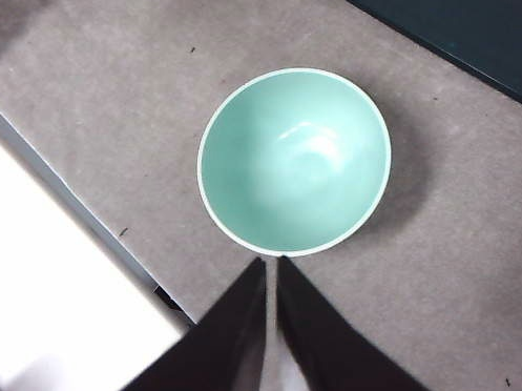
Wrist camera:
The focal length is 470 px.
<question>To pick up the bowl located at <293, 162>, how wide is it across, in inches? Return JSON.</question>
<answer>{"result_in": 4.9}</answer>
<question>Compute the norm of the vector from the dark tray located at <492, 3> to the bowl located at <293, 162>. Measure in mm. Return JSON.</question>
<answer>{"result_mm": 180}</answer>
